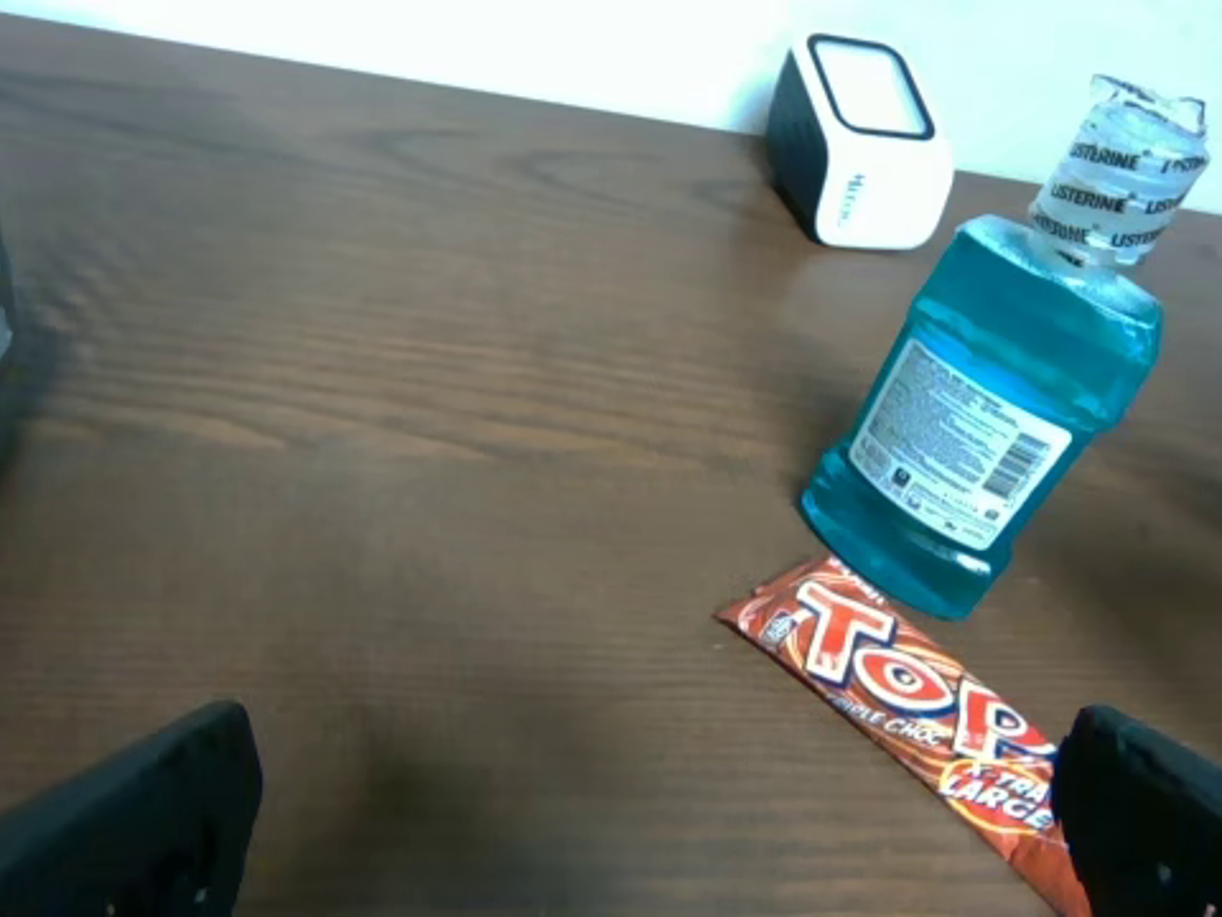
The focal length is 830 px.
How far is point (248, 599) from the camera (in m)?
0.26
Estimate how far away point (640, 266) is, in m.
0.44
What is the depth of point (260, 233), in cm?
39.2
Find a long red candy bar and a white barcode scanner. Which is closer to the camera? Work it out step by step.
Long red candy bar: at (818, 620), depth ≈ 28.3 cm
White barcode scanner: at (859, 151), depth ≈ 46.6 cm
Compare the depths: 28.3 < 46.6
Answer: long red candy bar
